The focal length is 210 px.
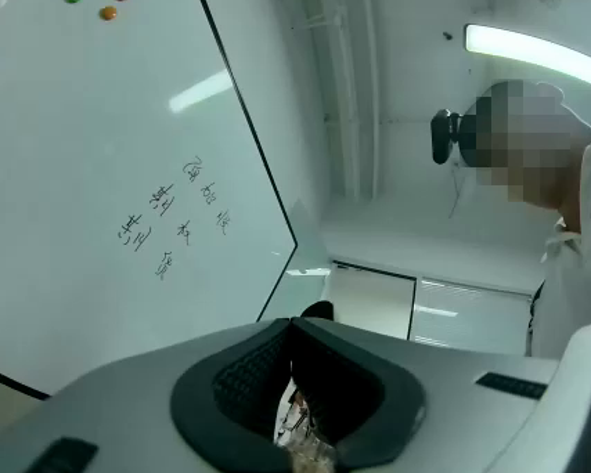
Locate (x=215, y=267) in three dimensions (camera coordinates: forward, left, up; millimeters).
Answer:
(598, 239, -95)

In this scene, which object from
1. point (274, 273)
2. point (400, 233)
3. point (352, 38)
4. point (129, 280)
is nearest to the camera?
point (129, 280)

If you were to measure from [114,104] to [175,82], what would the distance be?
0.523 ft

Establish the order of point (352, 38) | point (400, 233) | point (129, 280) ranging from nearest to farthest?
point (129, 280)
point (352, 38)
point (400, 233)

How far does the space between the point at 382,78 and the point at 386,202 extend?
1.550 m

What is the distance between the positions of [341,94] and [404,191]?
5.107 feet

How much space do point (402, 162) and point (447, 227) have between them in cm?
99.2

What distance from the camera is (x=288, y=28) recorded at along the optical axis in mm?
1216

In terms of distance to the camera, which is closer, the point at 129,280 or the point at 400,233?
the point at 129,280

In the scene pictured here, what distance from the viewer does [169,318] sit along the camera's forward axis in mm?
469

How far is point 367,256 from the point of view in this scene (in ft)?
7.825

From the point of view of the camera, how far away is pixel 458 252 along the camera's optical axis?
2.121m

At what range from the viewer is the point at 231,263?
662 millimetres

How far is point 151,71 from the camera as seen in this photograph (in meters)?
0.310

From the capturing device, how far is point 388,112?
1984 mm

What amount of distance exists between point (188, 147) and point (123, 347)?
49.8 cm

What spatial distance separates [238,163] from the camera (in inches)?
24.32

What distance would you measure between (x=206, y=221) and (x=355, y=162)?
214.5 centimetres

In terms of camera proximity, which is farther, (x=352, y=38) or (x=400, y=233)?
(x=400, y=233)

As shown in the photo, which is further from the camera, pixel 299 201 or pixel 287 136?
pixel 299 201

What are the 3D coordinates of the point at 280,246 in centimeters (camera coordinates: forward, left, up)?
(93.8, 6.8, -4.7)

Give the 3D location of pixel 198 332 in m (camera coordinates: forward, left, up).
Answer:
(0.562, 0.284, -0.291)

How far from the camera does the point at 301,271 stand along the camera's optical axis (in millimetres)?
1661
